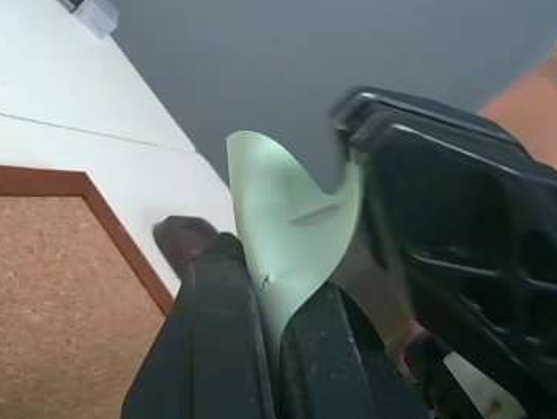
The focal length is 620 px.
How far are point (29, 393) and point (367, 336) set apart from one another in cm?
16.7

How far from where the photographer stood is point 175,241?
16.29 inches

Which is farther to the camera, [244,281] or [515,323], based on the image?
[515,323]

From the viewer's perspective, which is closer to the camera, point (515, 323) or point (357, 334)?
point (357, 334)

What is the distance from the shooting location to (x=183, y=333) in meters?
0.07

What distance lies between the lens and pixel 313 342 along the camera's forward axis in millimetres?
69

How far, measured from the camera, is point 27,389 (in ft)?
0.66

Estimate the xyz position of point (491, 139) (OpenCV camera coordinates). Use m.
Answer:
(0.032, -0.011, 0.100)

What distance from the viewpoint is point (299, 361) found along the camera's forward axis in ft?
0.22

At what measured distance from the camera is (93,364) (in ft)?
0.79

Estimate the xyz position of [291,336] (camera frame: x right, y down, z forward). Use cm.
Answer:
(0.1, 1.4, 7.0)

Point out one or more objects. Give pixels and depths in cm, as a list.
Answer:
- pale green note [290, 211]: 9.3 cm

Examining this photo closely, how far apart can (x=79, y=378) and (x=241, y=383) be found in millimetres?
188

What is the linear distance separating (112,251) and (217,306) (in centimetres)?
26.2

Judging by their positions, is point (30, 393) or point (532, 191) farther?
point (30, 393)

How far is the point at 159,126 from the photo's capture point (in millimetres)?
630

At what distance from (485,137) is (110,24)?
632 mm

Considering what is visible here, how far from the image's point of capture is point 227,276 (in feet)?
0.25
